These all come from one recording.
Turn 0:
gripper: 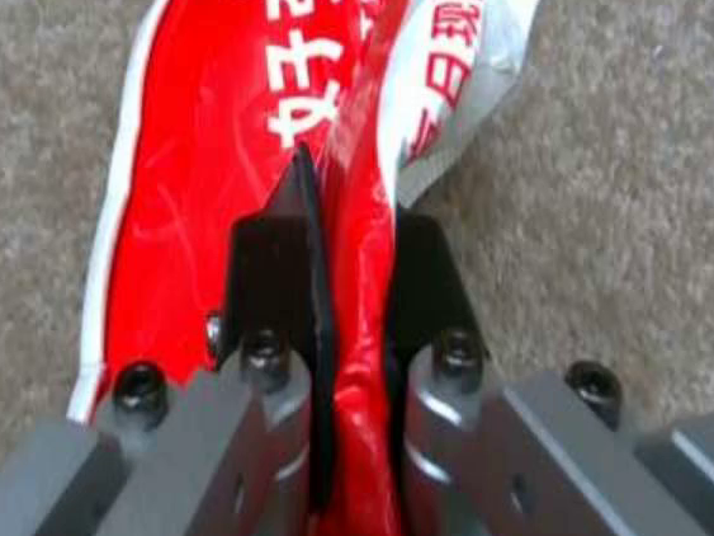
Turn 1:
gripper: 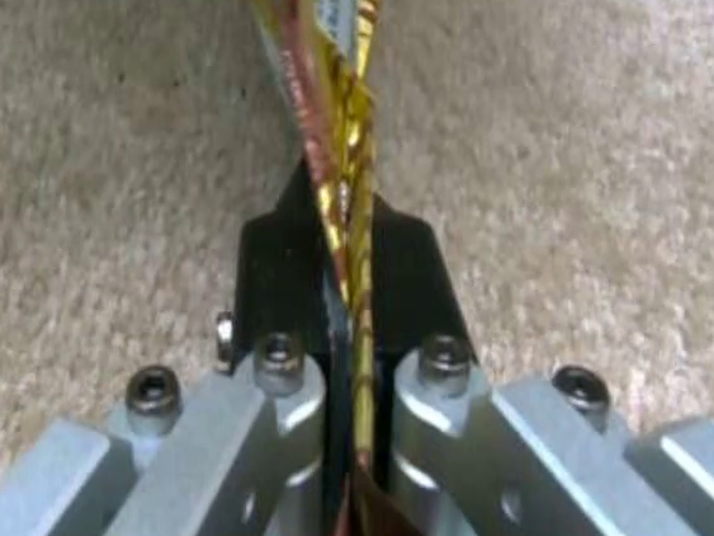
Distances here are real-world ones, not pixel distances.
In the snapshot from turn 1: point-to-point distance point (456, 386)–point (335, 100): 0.049 metres
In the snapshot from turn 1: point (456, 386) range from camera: 0.095 metres
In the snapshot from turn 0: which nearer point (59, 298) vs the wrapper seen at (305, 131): the wrapper seen at (305, 131)
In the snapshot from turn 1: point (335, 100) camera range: 0.120 metres
